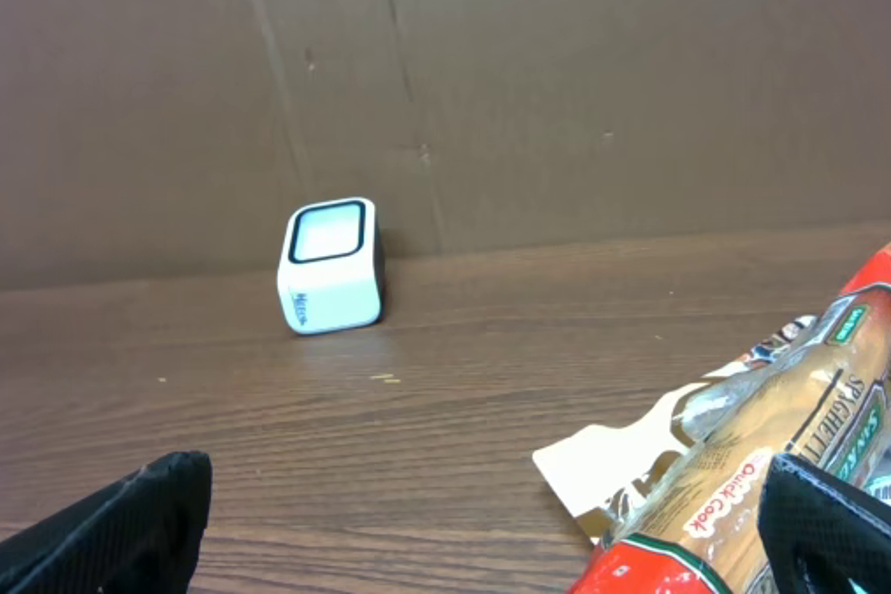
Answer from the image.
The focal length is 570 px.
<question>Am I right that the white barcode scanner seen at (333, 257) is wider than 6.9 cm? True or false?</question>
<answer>true</answer>
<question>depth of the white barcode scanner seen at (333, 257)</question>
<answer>Looks like 53.2 cm.</answer>
